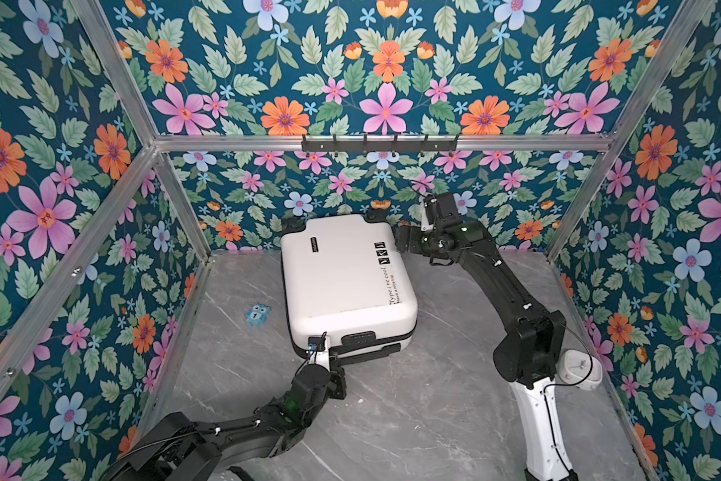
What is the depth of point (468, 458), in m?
0.823
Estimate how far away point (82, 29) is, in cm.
73.5
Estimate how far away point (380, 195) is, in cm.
109.7
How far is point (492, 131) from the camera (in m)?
0.941
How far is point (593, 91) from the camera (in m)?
0.862
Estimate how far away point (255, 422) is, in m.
0.598
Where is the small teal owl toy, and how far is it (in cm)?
(256, 317), 104.4 cm
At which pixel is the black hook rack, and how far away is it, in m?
(365, 145), 0.941 m
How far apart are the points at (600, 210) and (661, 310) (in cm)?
33.6
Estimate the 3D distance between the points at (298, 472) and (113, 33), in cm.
101.9
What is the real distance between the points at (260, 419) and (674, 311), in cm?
90.0
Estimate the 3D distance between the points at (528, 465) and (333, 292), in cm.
52.8
